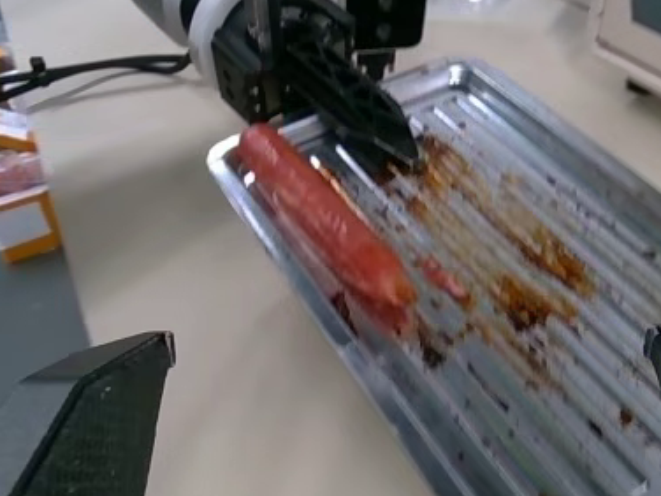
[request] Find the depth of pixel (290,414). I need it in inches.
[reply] 10.2 in
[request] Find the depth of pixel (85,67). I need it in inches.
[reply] 19.1 in
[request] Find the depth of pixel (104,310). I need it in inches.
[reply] 12.2 in
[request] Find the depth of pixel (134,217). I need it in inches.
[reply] 14.6 in
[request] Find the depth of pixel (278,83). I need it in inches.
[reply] 12.0 in
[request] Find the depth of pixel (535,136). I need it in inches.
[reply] 11.9 in
